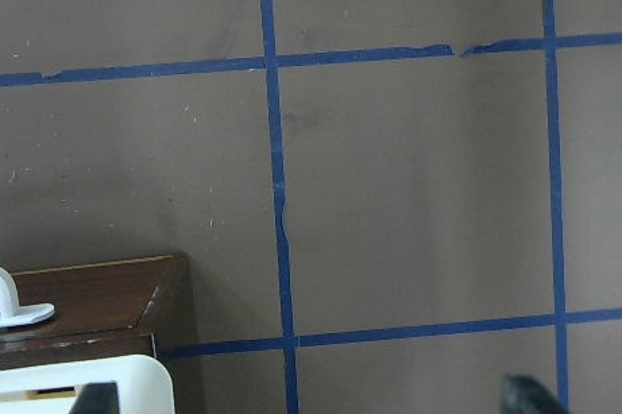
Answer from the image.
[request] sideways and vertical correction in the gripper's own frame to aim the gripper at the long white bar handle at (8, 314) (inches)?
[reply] left: 6.1 inches; down: 1.8 inches
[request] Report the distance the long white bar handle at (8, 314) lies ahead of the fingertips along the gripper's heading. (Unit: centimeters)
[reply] 18.9 centimeters
